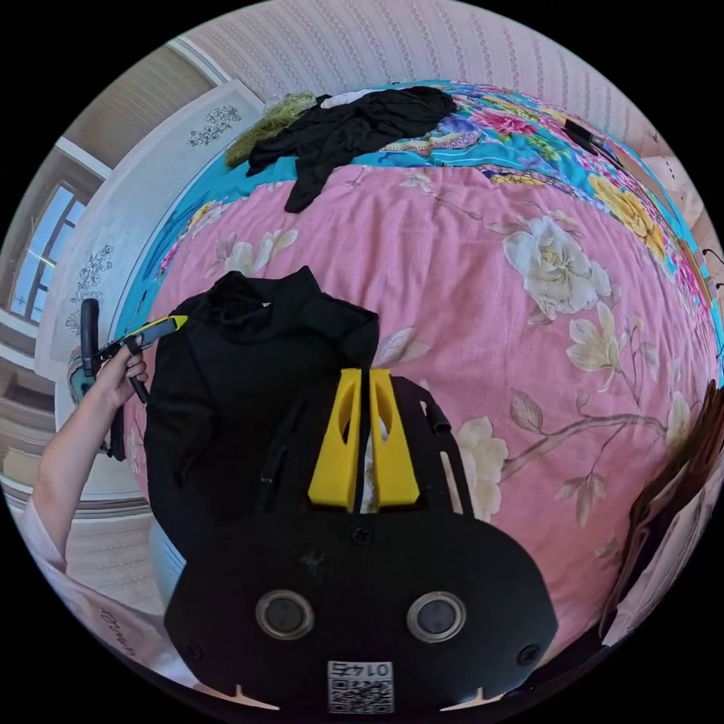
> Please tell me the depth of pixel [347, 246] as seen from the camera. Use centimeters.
21 cm
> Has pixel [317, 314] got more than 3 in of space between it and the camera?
yep
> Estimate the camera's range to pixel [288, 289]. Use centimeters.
20 cm
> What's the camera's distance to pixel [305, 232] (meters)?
0.23 m
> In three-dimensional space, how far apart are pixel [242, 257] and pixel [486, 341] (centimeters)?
34 cm
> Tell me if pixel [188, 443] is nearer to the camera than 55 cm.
yep
